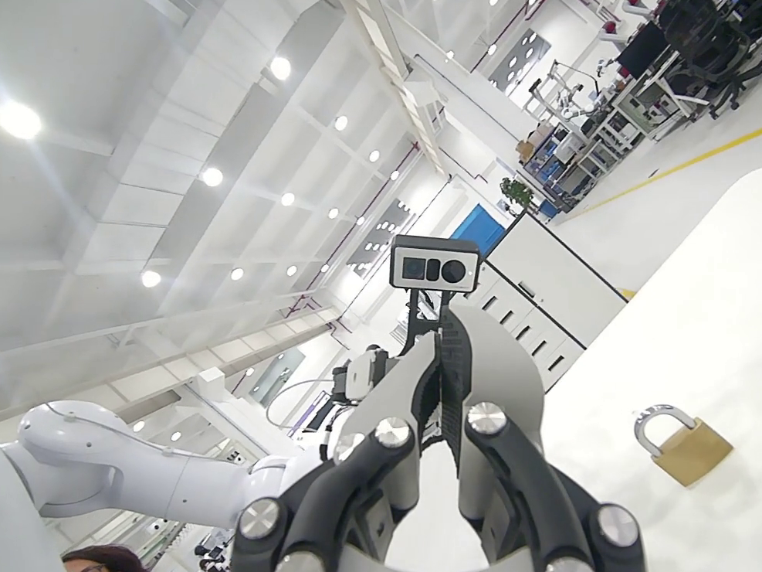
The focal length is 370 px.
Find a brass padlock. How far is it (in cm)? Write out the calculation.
Location: (693, 450)
Endpoints: (658, 465), (697, 418)
Size in pixels = √((697 - 658)² + (465 - 418)²) = 61 px
Real size ≈ 4.4 cm
Distance from the camera = focal length × real size / size in pixels = 370 × 4.4 / 61 = 26.7 cm
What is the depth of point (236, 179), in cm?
396.5
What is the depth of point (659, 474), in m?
0.294
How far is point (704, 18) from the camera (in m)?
2.987
